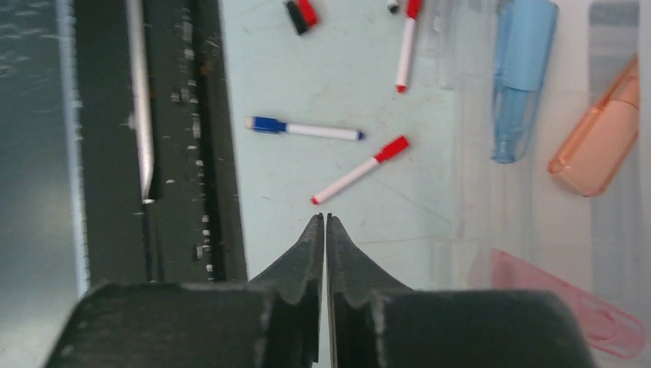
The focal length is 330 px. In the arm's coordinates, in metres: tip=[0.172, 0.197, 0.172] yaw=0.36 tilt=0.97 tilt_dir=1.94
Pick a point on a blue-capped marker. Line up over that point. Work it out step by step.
Blue-capped marker: at (263, 124)
Where the gripper would land: (329, 216)
Error right in the picture ≈ -0.061 m
Error up in the picture ≈ 0.086 m
Picture right, in the arm's axes = (cos(yaw), sin(yaw)) = (cos(0.36), sin(0.36)) = (0.936, 0.352)
Picture up, in the arm's axes = (-sin(yaw), cos(yaw)) = (-0.352, 0.936)
Move = error right × picture right + error up × picture up = -0.061 × (0.936, 0.352) + 0.086 × (-0.352, 0.936) = (-0.087, 0.059) m
New position = tip + move = (0.172, 0.197) + (-0.087, 0.059) = (0.085, 0.256) m
Length of the move = √((-0.087)² + 0.059²) = 0.105 m
Lined up to begin with (within 0.02 m)? 0.105 ≥ 0.02, so no
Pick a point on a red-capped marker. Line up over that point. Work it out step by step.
Red-capped marker: at (398, 145)
Where the gripper would land: (329, 216)
Error right in the picture ≈ 0.065 m
Error up in the picture ≈ 0.064 m
Picture right, in the arm's axes = (cos(yaw), sin(yaw)) = (cos(0.36), sin(0.36)) = (0.936, 0.352)
Picture up, in the arm's axes = (-sin(yaw), cos(yaw)) = (-0.352, 0.936)
Move = error right × picture right + error up × picture up = 0.065 × (0.936, 0.352) + 0.064 × (-0.352, 0.936) = (0.038, 0.083) m
New position = tip + move = (0.172, 0.197) + (0.038, 0.083) = (0.210, 0.280) m
Length of the move = √(0.038² + 0.083²) = 0.091 m
Lined up to begin with (within 0.02 m)? 0.091 ≥ 0.02, so no
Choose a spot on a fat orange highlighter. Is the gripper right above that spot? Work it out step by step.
Fat orange highlighter: at (589, 159)
Where the gripper would land: (329, 216)
Error right in the picture ≈ 0.127 m
Error up in the picture ≈ 0.029 m
Picture right, in the arm's axes = (cos(yaw), sin(yaw)) = (cos(0.36), sin(0.36)) = (0.936, 0.352)
Picture up, in the arm's axes = (-sin(yaw), cos(yaw)) = (-0.352, 0.936)
Move = error right × picture right + error up × picture up = 0.127 × (0.936, 0.352) + 0.029 × (-0.352, 0.936) = (0.109, 0.072) m
New position = tip + move = (0.172, 0.197) + (0.109, 0.072) = (0.281, 0.269) m
Length of the move = √(0.109² + 0.072²) = 0.131 m
Lined up (within 0.02 m)? 0.131 ≥ 0.02, so no
